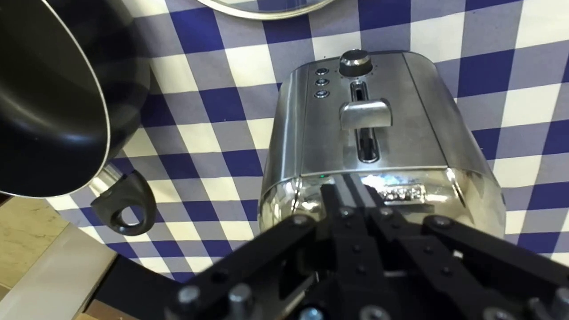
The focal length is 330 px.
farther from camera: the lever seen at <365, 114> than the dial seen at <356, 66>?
no

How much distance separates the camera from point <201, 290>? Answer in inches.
3.4

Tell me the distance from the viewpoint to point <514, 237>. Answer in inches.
16.1

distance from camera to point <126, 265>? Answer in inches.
31.0

